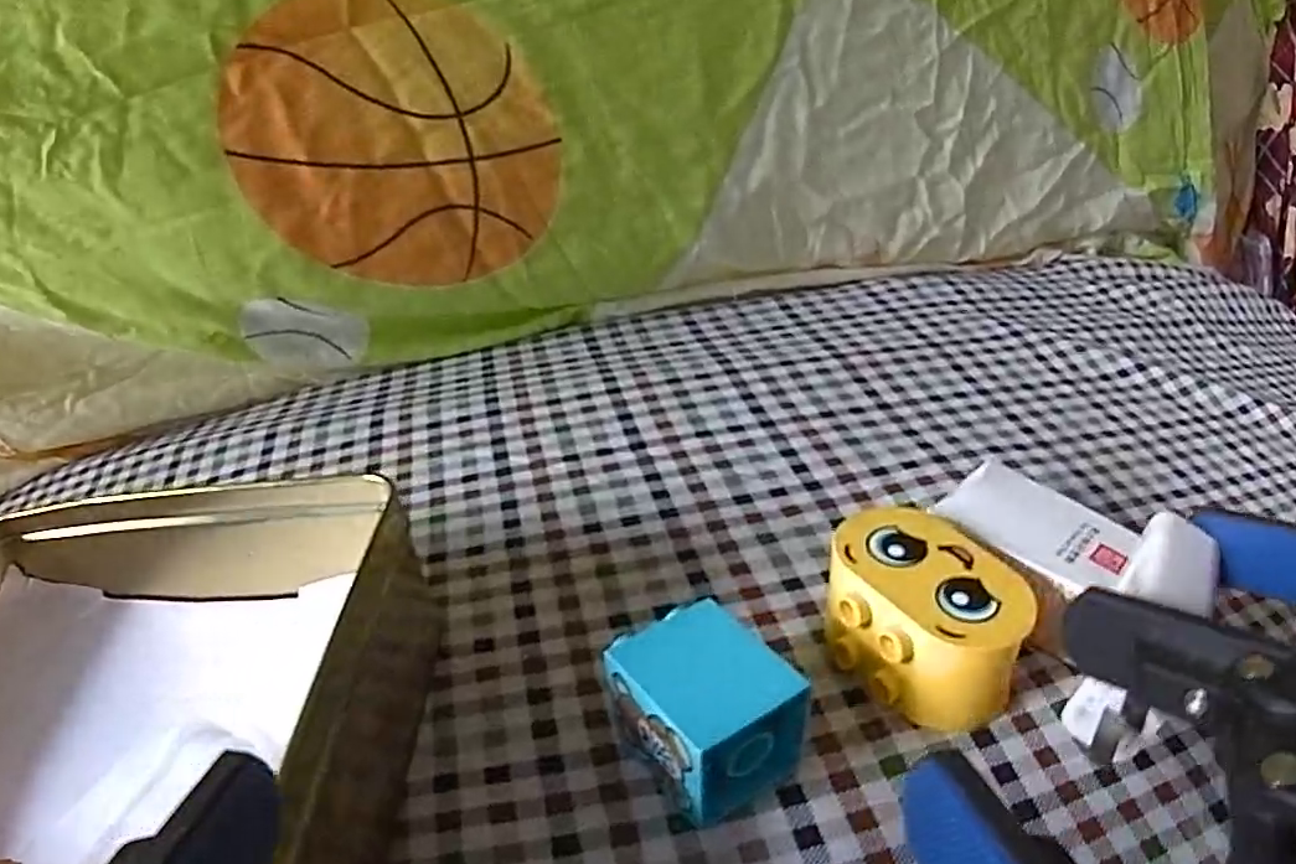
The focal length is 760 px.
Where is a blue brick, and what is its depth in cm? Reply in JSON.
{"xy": [711, 705], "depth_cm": 15.8}
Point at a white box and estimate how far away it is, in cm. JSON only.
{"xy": [1046, 526], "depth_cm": 19.7}
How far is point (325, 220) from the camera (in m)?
0.315
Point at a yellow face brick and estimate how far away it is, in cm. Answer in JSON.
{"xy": [934, 612], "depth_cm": 17.1}
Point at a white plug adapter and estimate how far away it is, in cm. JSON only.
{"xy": [1163, 563], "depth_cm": 12.9}
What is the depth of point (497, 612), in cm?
23.8
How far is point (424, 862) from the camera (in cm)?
16.8
